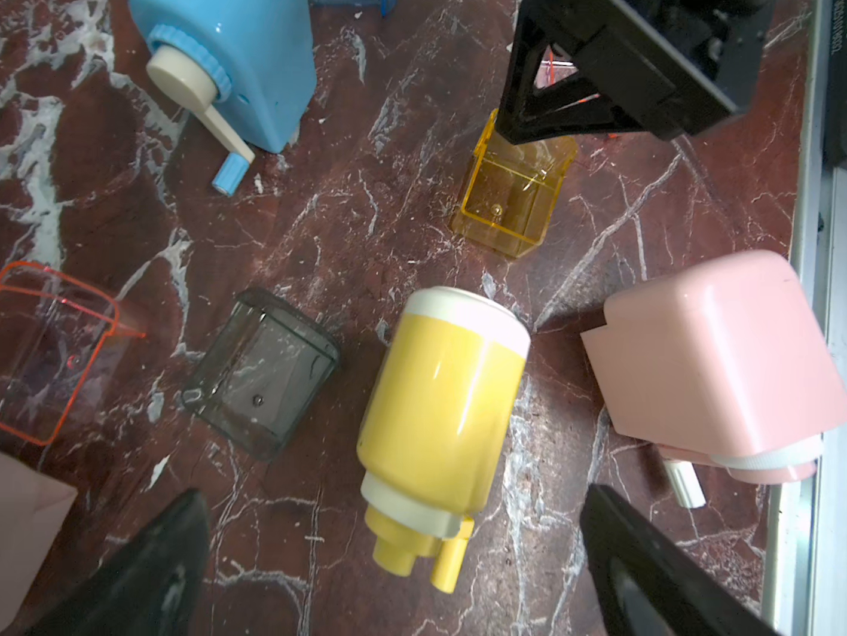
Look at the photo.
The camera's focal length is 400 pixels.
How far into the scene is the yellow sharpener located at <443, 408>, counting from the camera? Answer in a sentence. In camera coordinates, the yellow sharpener located at <443, 408> has a depth of 5.0 inches.
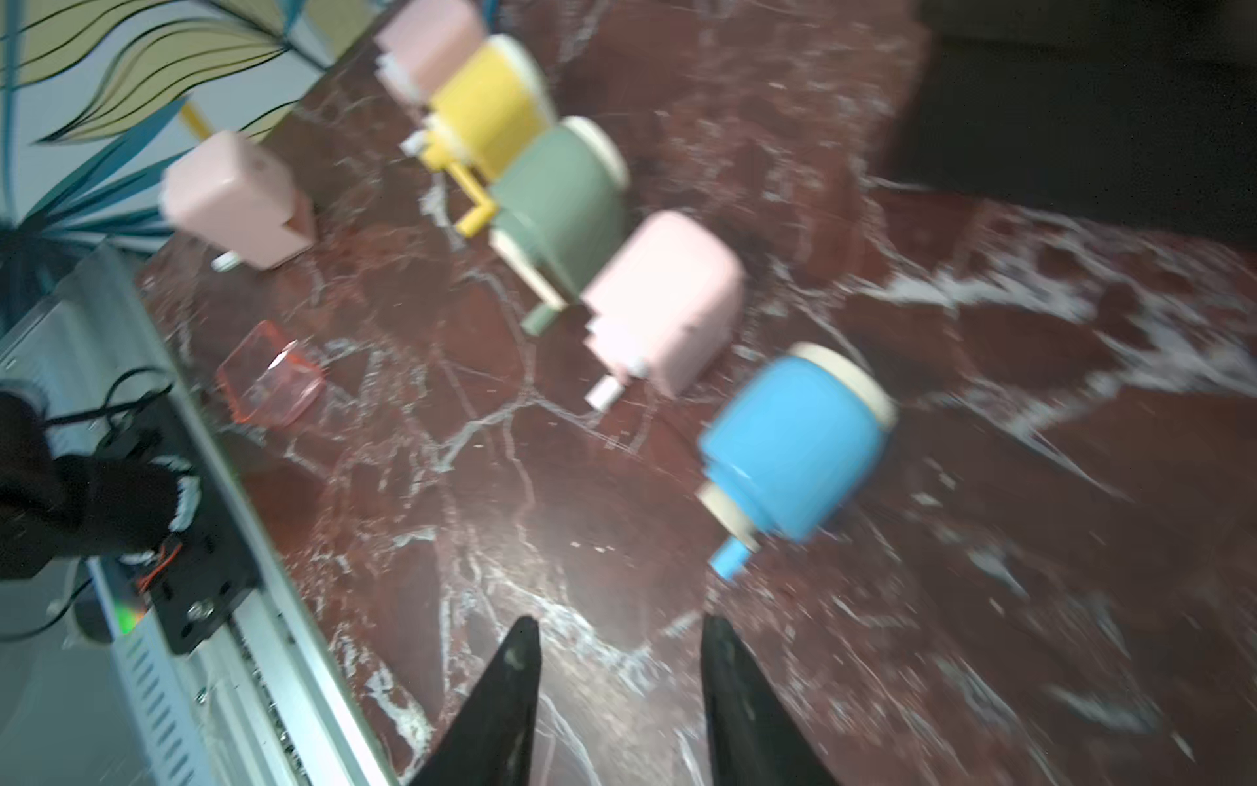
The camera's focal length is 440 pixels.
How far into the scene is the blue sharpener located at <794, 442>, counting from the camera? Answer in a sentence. In camera coordinates, the blue sharpener located at <794, 442> has a depth of 6.8 inches.
